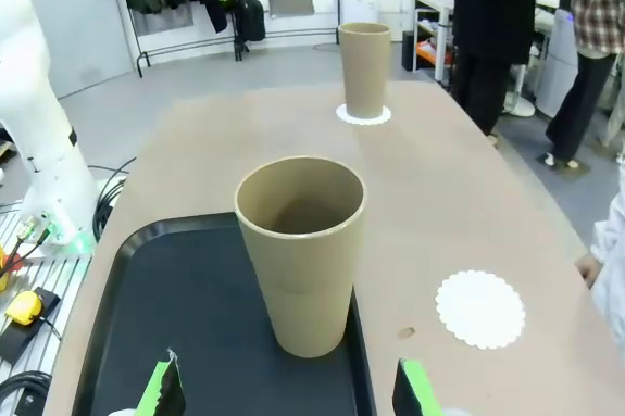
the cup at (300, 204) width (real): 70 mm
